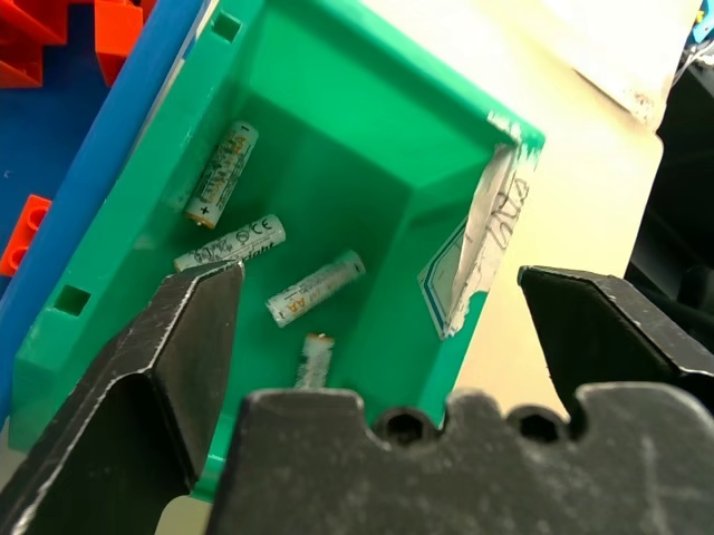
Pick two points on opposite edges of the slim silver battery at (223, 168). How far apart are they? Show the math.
Actual size: about 5.2 cm
Opposite edges: (198, 221), (246, 122)
Apparent size = sqrt((246 - 198)^2 + (221 - 122)^2) = 110 px
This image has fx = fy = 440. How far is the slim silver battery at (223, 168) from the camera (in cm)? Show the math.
Distance = focal length * actual size / apparent size = 440 * 5.2 / 110 = 20.8 cm
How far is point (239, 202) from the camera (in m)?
0.216
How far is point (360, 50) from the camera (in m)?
0.151
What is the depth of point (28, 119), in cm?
16.9
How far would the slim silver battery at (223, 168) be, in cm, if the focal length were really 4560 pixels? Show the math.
Distance = focal length * actual size / apparent size = 4560 * 5.2 / 110 = 215.6 cm
